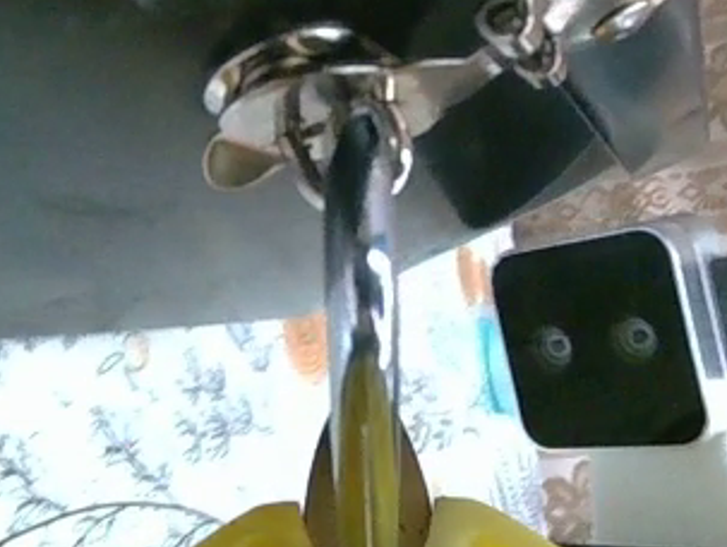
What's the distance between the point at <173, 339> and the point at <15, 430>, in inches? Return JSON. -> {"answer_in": 2.3}
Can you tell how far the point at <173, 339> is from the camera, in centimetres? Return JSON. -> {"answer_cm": 23.1}
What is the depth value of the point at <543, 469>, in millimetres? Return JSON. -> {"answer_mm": 662}
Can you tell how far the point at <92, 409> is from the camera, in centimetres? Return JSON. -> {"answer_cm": 19.8}
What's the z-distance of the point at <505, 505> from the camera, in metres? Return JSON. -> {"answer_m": 0.513}
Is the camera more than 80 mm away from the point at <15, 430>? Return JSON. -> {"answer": true}
